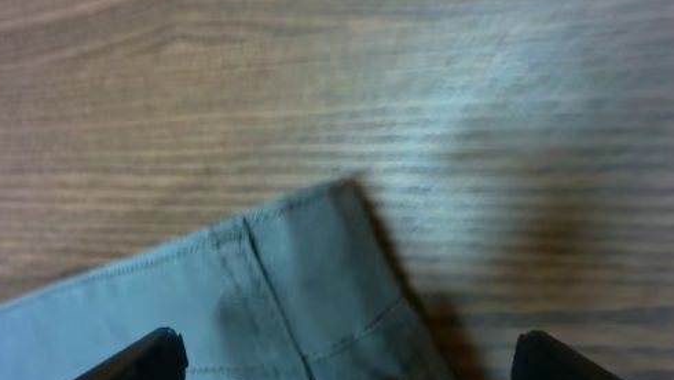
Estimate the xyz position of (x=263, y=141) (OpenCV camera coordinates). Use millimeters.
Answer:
(-25, -16, 151)

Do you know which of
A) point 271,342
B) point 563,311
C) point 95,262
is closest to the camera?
point 563,311

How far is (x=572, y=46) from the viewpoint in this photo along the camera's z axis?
11.8 centimetres

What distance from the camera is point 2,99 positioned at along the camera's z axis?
19.0cm

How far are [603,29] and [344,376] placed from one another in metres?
0.124

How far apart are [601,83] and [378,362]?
101 mm

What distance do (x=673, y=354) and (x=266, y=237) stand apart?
0.391 feet

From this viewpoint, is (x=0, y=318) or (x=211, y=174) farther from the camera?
(x=0, y=318)

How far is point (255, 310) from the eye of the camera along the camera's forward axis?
0.149m

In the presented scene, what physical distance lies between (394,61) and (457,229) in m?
0.054

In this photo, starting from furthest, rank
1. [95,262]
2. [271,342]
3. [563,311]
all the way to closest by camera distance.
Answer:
[95,262]
[271,342]
[563,311]

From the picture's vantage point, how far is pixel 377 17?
0.136 m

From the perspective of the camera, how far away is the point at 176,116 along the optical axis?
162 mm

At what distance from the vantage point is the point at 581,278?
12.1 centimetres

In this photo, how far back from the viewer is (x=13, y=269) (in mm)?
193

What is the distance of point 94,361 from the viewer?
0.175m

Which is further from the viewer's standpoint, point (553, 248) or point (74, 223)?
point (74, 223)

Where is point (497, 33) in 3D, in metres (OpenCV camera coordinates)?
(0.045, -0.044, 0.125)

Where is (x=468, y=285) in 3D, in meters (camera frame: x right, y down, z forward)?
(0.039, 0.028, 0.131)

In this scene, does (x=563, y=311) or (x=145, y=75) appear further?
(x=145, y=75)

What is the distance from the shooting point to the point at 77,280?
0.177 m
